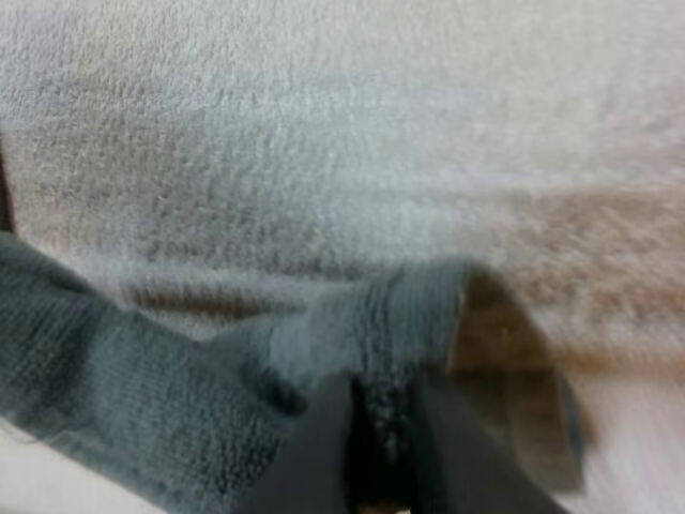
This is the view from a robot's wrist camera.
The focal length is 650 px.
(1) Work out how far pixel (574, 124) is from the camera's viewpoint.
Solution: 275 mm
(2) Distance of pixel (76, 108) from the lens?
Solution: 374 mm
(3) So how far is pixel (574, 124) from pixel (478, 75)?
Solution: 49 mm
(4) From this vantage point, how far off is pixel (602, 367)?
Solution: 267 mm
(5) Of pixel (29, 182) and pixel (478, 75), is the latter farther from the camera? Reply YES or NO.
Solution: NO
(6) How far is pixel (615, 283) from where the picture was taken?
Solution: 265 mm
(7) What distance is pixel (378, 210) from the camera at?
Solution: 304 mm
